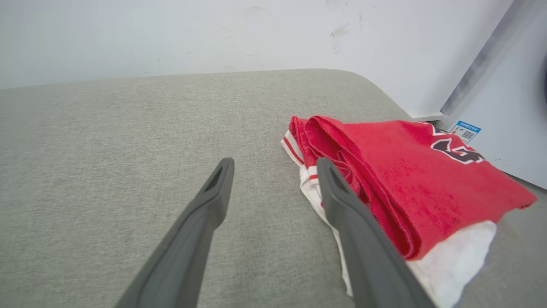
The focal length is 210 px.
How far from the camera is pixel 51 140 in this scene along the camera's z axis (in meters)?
0.215

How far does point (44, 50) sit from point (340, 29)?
0.662m

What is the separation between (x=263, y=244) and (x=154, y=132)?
0.560 feet

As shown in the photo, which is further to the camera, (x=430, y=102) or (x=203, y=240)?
(x=430, y=102)

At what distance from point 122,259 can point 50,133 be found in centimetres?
19.2

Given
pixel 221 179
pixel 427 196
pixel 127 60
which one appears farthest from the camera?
pixel 127 60

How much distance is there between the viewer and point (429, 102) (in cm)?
74.0

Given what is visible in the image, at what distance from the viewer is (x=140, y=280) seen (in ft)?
0.178

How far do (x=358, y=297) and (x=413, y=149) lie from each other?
0.558ft

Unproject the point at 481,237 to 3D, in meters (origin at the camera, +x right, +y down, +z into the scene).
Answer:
(0.165, 0.068, 0.156)

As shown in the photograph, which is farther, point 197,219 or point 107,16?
point 107,16

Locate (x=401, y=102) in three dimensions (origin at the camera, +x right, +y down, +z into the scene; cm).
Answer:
(44.8, -17.2, 71.2)

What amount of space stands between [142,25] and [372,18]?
1.732 ft

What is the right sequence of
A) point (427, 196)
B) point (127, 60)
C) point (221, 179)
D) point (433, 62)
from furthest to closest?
1. point (433, 62)
2. point (127, 60)
3. point (427, 196)
4. point (221, 179)

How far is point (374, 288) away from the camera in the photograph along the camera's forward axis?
2.16 inches

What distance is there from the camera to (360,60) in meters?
0.571

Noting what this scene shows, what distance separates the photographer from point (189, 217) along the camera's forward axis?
0.234ft

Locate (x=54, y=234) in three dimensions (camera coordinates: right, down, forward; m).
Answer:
(-0.162, 0.061, 0.146)

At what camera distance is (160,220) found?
0.160 metres

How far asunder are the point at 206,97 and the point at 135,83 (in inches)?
5.31

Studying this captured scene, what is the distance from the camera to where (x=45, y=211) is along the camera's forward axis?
157 millimetres

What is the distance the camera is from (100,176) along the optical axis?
0.600ft

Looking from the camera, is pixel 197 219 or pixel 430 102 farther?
pixel 430 102
